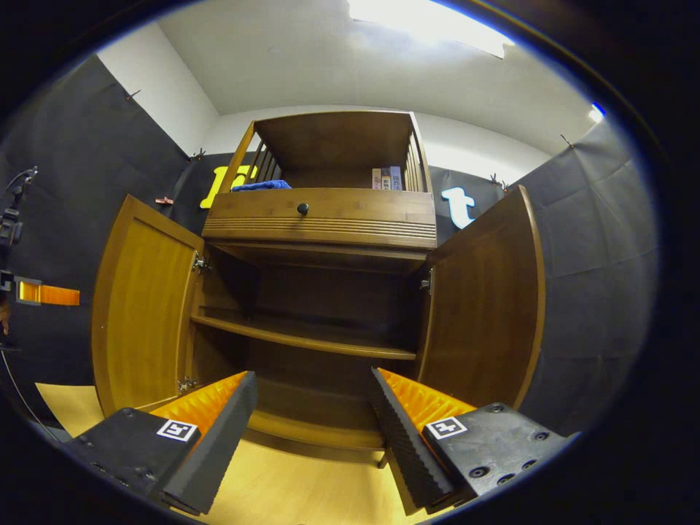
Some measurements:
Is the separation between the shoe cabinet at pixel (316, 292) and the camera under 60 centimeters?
no
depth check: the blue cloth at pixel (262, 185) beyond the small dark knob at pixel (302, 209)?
yes
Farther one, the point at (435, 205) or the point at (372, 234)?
point at (435, 205)
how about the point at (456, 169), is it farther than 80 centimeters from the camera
yes
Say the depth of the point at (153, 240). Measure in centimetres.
35.4
